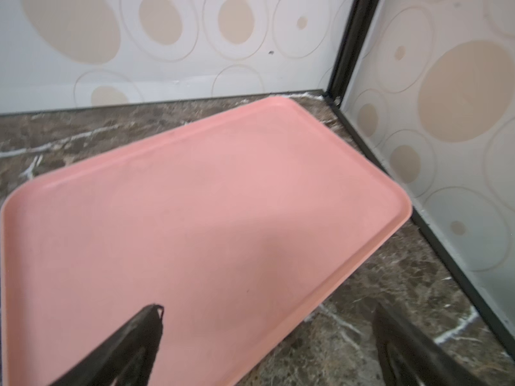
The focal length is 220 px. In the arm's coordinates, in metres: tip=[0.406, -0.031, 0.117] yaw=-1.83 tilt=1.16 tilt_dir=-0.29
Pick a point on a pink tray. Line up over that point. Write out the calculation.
Pink tray: at (222, 220)
Spot straight below the gripper: (256, 345)
Offset right in the picture ≈ -0.039 m
Offset up in the picture ≈ 0.109 m
Picture right, in the arm's axes = (cos(yaw), sin(yaw)) = (cos(-1.83), sin(-1.83)) = (-0.256, -0.967)
Picture up, in the arm's axes = (-sin(yaw), cos(yaw)) = (0.967, -0.256)
Move = offset right × picture right + offset up × picture up = -0.039 × (-0.256, -0.967) + 0.109 × (0.967, -0.256) = (0.115, 0.010) m
New position = tip + move = (0.406, -0.031) + (0.115, 0.010) = (0.521, -0.021) m
Distance to move = √(0.115² + 0.010²) = 0.115 m
Already lined up (within 0.02 m)? 0.115 ≥ 0.02, so no
